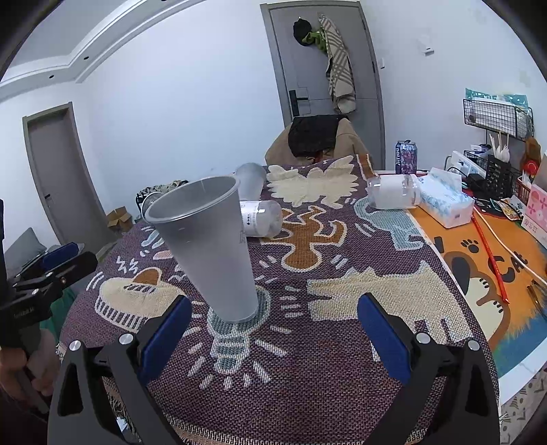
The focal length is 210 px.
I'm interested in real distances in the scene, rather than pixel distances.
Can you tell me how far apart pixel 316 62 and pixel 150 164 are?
192.7 cm

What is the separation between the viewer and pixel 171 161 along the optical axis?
1.881 metres

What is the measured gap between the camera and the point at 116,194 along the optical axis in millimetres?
2150

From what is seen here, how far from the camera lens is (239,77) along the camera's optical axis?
141.6 cm

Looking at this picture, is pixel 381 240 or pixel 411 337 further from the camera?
pixel 381 240

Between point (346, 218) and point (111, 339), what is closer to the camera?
point (111, 339)

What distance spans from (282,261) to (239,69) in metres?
1.825

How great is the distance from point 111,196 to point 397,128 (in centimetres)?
327.1

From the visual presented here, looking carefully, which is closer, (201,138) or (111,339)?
(111,339)

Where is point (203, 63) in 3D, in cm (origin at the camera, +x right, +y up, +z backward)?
(-62.9, 152.7, -133.9)

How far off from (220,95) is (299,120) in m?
0.974

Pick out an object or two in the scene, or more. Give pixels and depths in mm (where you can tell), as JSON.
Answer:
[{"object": "can", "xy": [405, 156], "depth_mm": 447}, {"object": "tissue pack", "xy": [444, 201], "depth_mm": 285}, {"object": "clear jar", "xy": [392, 192]}]

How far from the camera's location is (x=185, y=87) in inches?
57.89

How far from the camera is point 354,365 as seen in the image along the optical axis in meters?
0.158

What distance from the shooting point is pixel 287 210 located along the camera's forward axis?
0.441 metres

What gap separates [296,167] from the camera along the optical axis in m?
0.621

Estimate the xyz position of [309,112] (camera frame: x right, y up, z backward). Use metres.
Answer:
(0.308, 1.029, -1.543)

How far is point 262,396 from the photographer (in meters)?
0.148
